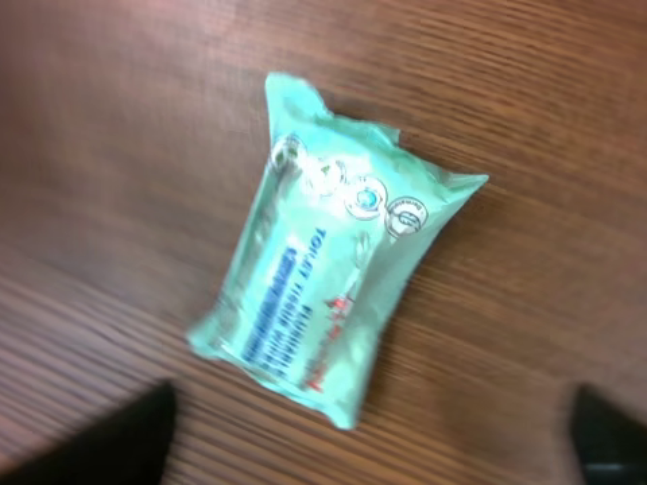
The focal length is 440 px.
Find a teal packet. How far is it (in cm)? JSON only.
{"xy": [355, 206], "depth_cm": 14.3}
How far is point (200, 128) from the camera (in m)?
0.192
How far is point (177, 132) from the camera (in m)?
0.194
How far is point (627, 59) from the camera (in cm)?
15.9
